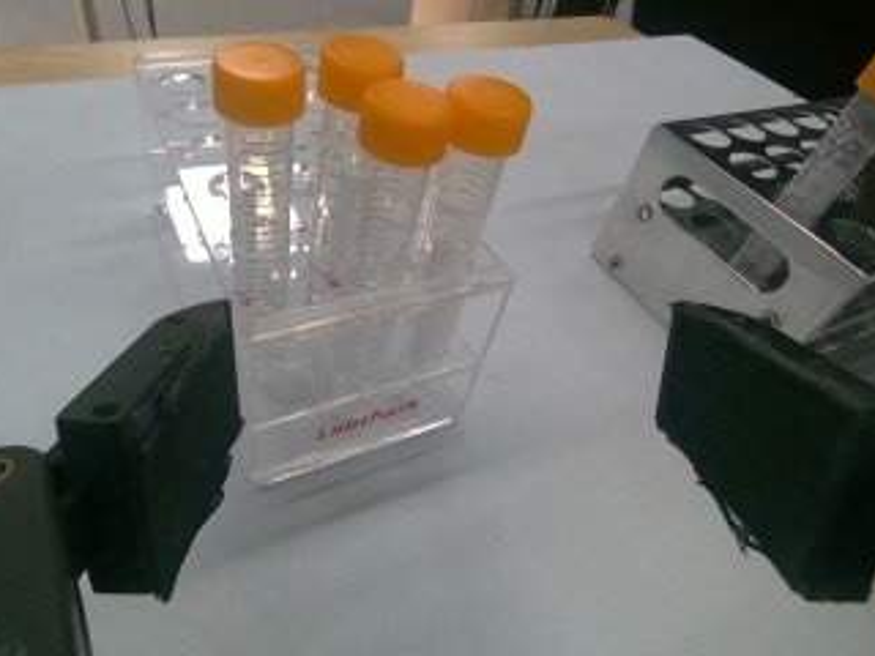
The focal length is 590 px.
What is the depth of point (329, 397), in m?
0.18
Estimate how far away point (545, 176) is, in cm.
34.9
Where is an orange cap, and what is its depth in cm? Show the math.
Pixel: (258, 69)
Opposite edges: (214, 84), (304, 84)
Span in pixels = 304 - 214 = 90 px
Actual span ≈ 2.0 cm
Distance from the camera = focal length * actual span / span in pixels = 590 * 2.0 / 90 = 13.1 cm
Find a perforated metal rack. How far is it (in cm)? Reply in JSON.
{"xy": [865, 277], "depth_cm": 19.6}
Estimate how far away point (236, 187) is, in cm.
14.9
